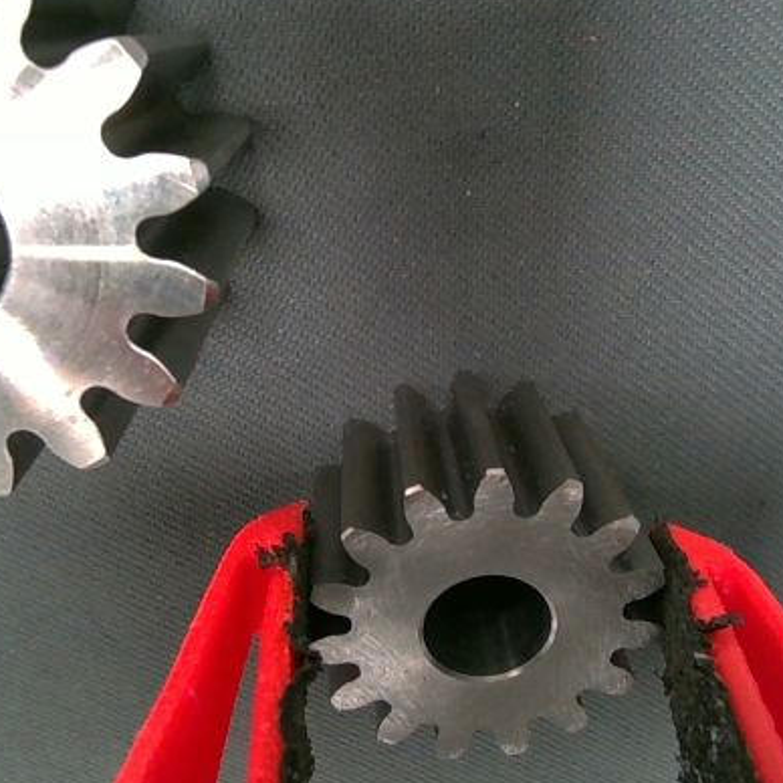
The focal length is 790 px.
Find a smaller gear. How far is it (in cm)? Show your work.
Location: (442, 576)
Opposite edges: (313, 566), (624, 566)
Size in the image = 624 − 313 = 311 px
Physical size ≈ 3.4 cm
Depth = focal length × physical size / size in the image = 790 × 3.4 / 311 = 8.6 cm
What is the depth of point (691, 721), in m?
0.077
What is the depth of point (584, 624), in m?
0.088
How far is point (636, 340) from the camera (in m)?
0.106
